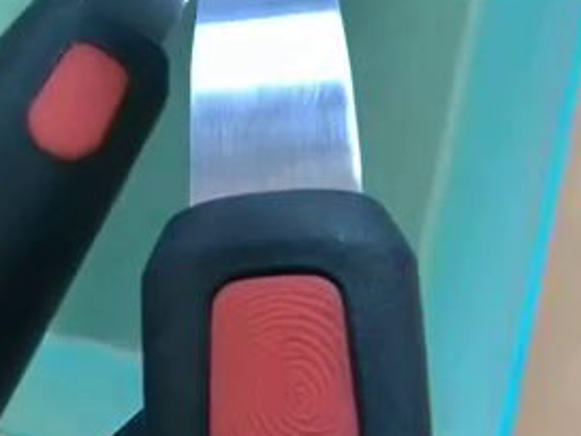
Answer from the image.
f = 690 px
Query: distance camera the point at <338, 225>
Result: 6.4 cm
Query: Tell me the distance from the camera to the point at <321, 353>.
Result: 6.1 cm
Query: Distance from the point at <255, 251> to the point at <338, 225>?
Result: 0.8 cm
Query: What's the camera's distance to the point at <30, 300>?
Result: 11.0 cm
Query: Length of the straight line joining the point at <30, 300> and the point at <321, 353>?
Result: 6.7 cm
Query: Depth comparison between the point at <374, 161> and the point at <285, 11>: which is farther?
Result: the point at <374, 161>
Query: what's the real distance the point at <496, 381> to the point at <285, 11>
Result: 12.3 cm
